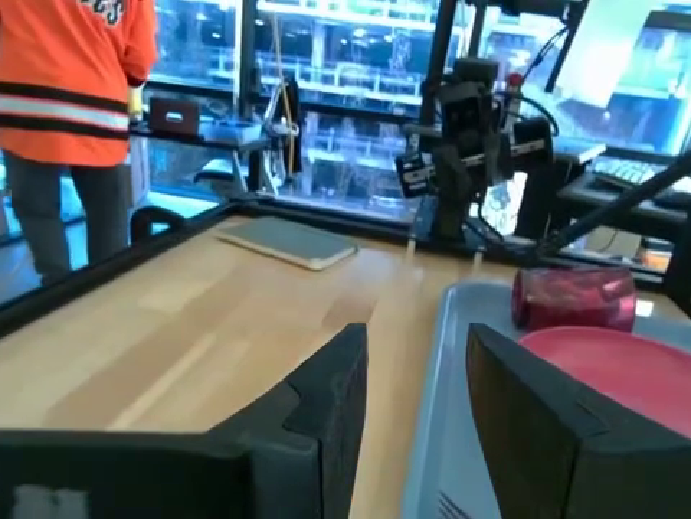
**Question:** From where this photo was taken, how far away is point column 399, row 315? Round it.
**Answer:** 2 ft.

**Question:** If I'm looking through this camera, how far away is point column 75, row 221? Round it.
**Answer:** 10 ft.

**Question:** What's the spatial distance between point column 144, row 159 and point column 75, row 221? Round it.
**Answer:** 2 ft.

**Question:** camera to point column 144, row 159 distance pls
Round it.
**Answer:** 11 ft.

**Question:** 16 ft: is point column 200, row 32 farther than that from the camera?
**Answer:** No.

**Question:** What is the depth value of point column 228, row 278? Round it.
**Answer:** 2 ft.

